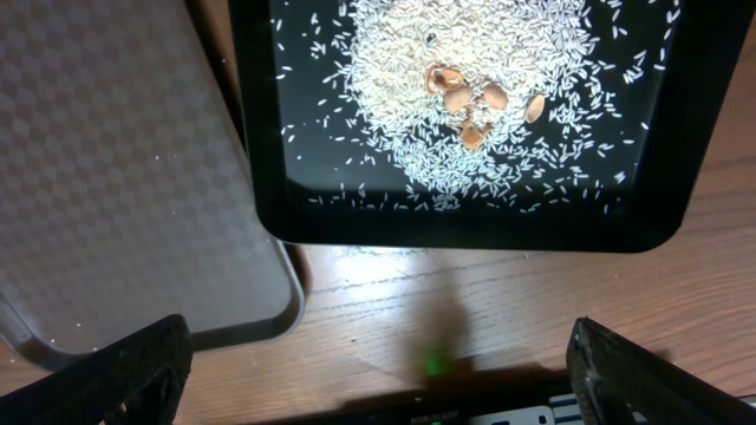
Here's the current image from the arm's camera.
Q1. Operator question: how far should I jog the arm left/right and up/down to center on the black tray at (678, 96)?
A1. 186 mm to the right, 38 mm up

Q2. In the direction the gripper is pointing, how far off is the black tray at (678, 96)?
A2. 171 mm

